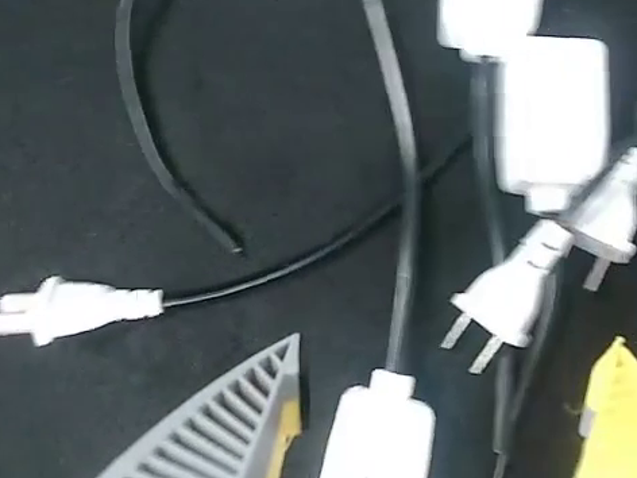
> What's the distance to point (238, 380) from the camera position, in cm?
11.1 centimetres
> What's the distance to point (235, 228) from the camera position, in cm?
21.9 centimetres
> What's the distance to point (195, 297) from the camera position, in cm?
21.5 centimetres
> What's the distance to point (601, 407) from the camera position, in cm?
9.8 centimetres
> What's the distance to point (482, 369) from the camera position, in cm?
20.3 centimetres
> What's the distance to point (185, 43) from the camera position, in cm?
23.4 centimetres
